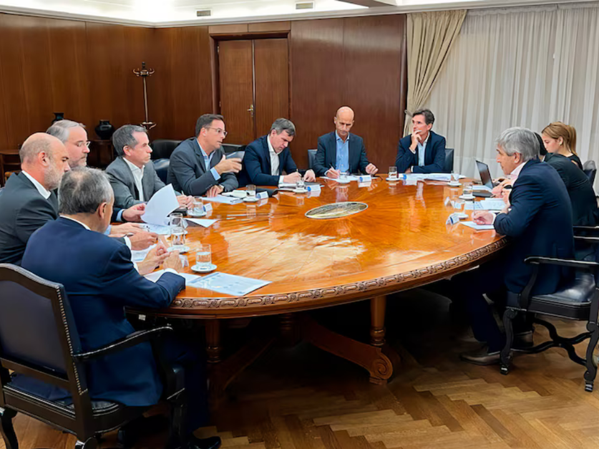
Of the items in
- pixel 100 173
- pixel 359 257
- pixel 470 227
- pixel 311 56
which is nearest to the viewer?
pixel 100 173

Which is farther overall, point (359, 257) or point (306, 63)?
point (306, 63)

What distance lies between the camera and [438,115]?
31.6 feet

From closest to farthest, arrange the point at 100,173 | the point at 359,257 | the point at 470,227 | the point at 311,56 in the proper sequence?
1. the point at 100,173
2. the point at 359,257
3. the point at 470,227
4. the point at 311,56

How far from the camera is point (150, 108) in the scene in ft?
39.0

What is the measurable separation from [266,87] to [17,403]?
9155mm

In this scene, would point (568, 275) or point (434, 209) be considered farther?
point (434, 209)

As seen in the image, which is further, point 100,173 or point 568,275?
point 568,275

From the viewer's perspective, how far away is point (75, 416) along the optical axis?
2126 mm

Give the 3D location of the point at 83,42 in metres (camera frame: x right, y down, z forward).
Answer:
(-3.71, -3.13, 10.76)

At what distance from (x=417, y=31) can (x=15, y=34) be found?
6.29 metres

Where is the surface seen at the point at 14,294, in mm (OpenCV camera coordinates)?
(-950, 232, 2094)

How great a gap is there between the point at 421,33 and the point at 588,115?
2.70 meters

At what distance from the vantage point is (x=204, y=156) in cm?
507

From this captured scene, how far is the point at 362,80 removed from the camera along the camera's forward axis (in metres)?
9.96

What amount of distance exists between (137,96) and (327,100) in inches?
149

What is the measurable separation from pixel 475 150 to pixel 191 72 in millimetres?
5297

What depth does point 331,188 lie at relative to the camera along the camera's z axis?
513cm

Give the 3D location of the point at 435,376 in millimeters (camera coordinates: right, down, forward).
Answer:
(755, 842, 3399)

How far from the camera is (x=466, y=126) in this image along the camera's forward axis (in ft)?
31.0

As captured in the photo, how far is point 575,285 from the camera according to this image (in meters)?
3.38

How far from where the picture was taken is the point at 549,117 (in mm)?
8776

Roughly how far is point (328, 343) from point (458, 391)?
0.75m
